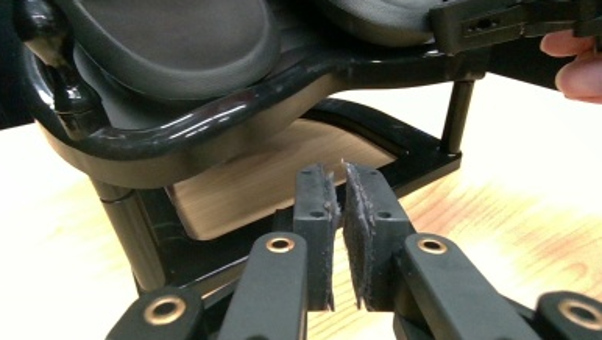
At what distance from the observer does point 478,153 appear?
314mm

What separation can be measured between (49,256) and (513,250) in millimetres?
311

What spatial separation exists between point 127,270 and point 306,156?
177 millimetres

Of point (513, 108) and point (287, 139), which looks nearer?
point (287, 139)

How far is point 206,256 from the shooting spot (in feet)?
0.683

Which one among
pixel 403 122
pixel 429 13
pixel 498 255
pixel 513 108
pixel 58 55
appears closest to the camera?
pixel 58 55

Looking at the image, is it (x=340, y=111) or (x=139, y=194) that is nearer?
(x=139, y=194)

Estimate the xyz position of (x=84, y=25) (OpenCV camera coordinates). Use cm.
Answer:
(-9.3, -6.2, 14.6)

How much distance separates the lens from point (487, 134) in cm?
34.3

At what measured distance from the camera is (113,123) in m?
0.138

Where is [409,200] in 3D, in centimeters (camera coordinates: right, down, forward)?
(8.5, 2.4, 26.4)

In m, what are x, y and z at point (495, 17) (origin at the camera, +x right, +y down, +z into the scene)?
(0.088, -0.069, 0.153)

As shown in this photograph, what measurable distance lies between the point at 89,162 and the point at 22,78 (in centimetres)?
5.4

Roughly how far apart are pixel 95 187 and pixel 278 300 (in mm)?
129

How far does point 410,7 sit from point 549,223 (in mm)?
178

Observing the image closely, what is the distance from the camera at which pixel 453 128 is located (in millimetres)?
278

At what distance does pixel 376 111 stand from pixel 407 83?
0.163 metres

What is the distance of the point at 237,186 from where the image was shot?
0.950 ft

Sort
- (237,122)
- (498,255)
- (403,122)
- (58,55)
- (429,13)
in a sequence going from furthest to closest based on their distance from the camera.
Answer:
(403,122) → (498,255) → (429,13) → (237,122) → (58,55)

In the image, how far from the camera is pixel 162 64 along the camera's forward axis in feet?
0.481

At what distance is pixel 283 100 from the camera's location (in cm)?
16.2

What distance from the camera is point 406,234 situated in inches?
2.96
